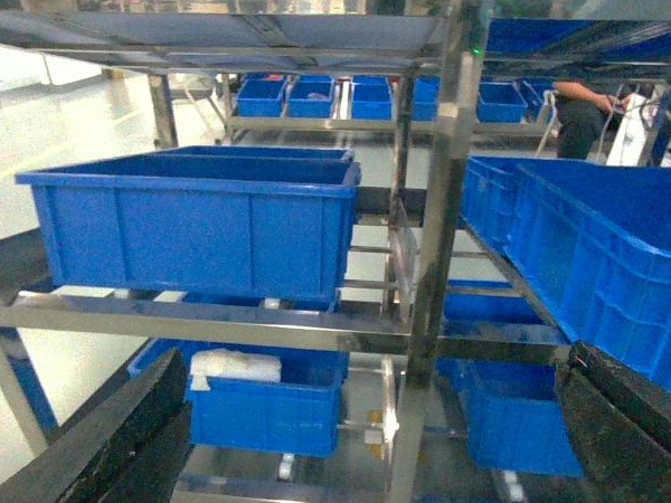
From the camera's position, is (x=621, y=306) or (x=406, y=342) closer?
(x=621, y=306)

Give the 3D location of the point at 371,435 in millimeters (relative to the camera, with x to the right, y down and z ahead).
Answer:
(94, 483, 1169)

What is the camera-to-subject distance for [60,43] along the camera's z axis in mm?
669

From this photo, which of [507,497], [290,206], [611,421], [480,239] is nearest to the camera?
[611,421]

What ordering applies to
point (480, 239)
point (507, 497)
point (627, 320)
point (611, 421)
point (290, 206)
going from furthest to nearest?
point (480, 239), point (507, 497), point (290, 206), point (627, 320), point (611, 421)

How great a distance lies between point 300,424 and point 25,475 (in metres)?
0.867

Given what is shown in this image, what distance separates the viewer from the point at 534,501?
99.9 cm

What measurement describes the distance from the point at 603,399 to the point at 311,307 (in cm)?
60.2

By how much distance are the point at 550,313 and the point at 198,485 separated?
702 millimetres

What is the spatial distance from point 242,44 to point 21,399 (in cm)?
67.5

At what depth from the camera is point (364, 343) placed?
611 millimetres

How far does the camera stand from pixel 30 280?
27.87 inches

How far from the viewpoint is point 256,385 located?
2.805 ft

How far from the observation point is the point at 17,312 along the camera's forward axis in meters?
0.650

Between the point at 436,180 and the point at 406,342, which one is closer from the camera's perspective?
the point at 436,180

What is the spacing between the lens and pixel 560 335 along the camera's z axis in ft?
1.950

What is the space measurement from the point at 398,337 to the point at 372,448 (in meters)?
0.674

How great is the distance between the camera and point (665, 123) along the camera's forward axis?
1124 mm

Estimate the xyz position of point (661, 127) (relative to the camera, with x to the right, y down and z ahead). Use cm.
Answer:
(81.5, -31.0, 112.9)

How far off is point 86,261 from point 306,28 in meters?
0.453

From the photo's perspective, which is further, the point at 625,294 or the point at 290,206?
the point at 290,206

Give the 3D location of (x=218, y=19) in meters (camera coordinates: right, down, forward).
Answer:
(-0.128, -0.255, 0.499)

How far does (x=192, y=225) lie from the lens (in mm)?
625
